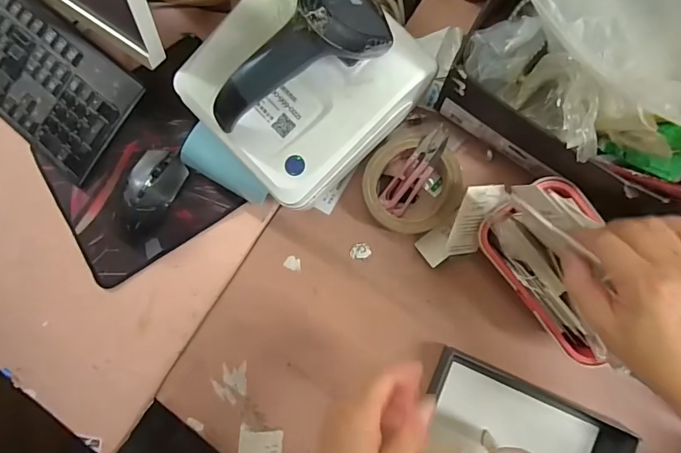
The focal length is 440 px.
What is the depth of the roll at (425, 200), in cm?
46.9
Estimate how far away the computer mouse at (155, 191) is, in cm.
50.9
